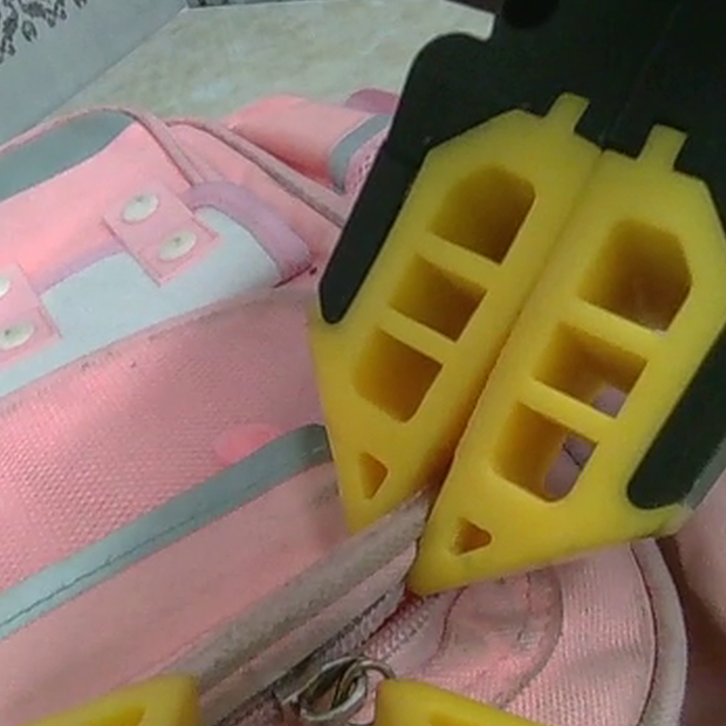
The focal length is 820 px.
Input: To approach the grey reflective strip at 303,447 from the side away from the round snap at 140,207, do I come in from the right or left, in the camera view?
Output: Right
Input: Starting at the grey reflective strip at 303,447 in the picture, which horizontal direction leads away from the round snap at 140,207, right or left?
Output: Right
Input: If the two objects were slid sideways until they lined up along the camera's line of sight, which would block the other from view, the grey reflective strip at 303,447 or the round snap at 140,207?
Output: The grey reflective strip
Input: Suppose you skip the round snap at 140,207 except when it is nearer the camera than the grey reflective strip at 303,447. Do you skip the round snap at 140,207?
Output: Yes
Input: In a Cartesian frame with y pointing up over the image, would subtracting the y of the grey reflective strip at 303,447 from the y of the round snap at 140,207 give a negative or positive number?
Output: Positive
